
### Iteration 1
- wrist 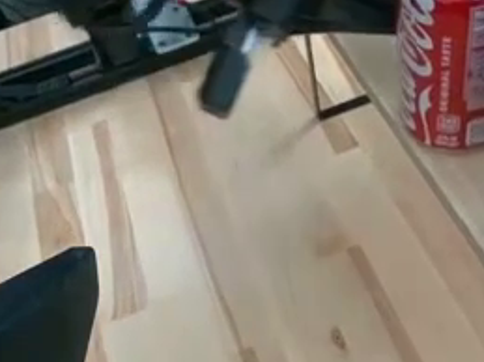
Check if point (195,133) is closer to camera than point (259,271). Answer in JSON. {"result": false}
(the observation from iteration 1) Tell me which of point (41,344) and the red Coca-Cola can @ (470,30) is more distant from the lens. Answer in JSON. {"result": "red Coca-Cola can @ (470,30)"}
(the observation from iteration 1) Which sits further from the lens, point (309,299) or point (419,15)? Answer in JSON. {"result": "point (309,299)"}

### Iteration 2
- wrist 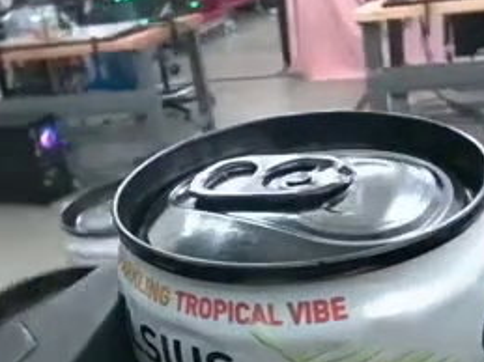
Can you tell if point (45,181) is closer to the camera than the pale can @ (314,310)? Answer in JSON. {"result": false}
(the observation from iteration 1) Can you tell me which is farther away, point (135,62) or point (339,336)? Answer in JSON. {"result": "point (135,62)"}
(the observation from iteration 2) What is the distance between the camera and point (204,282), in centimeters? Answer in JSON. {"result_cm": 7.1}
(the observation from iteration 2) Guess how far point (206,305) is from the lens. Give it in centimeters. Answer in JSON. {"result_cm": 7.1}
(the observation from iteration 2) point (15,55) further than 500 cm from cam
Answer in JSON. {"result": false}
